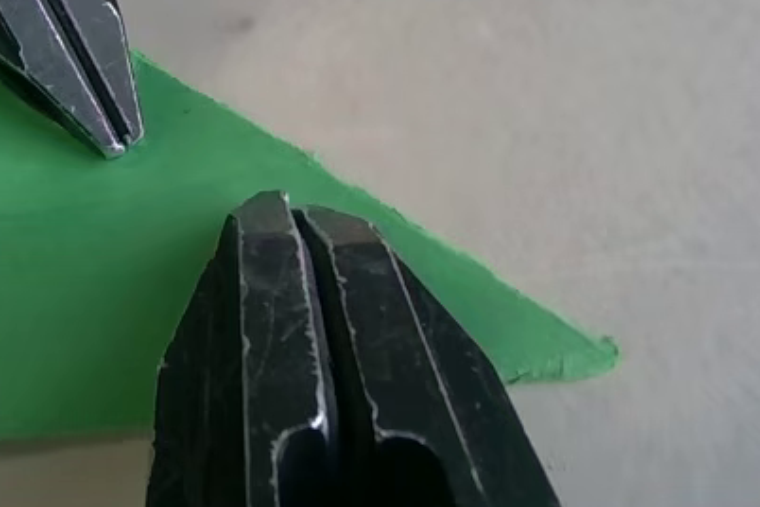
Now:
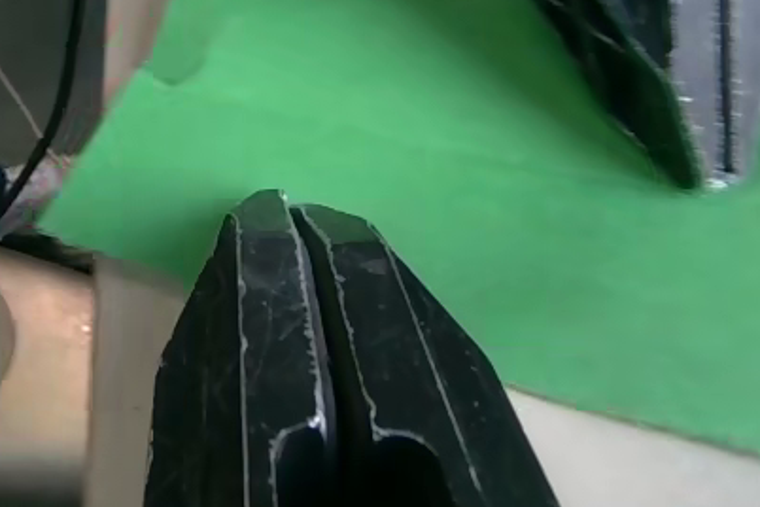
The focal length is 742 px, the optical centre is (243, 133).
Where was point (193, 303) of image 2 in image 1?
on the gripper
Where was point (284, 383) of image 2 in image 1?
on the gripper
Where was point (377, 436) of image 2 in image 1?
on the gripper
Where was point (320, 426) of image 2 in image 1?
on the gripper
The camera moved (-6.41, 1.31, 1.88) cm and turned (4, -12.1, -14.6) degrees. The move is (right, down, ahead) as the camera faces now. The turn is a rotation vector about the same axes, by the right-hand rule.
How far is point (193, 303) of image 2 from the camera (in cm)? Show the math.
Same point in image 1: it moves with the camera, so can't triangulate
Estimated depth ≈ 7.4 cm
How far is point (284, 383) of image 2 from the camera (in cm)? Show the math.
Same point in image 1: it moves with the camera, so can't triangulate
Estimated depth ≈ 6.0 cm
